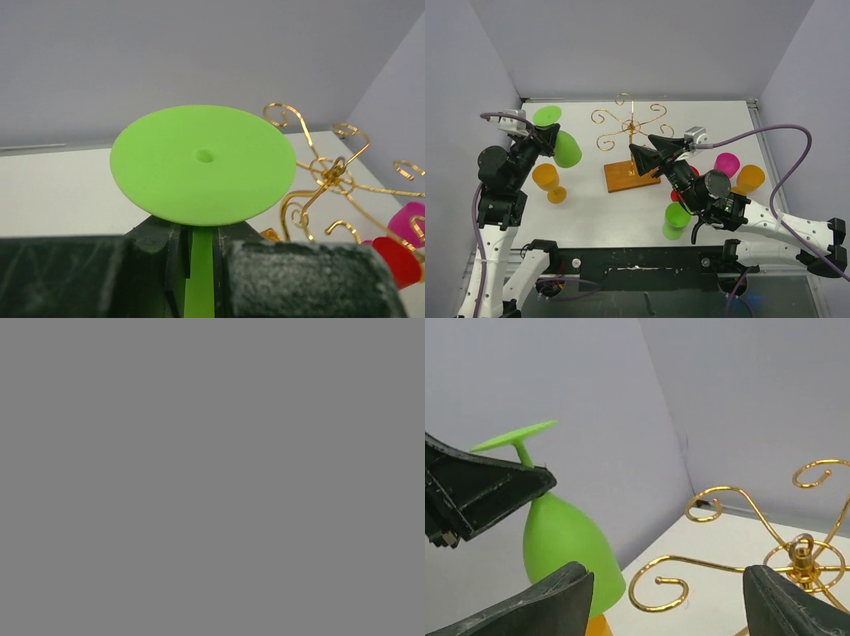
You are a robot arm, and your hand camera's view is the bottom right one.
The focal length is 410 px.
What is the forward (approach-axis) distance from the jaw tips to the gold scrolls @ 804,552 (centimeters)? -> Roughly 9.0 cm
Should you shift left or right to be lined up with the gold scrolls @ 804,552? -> Right
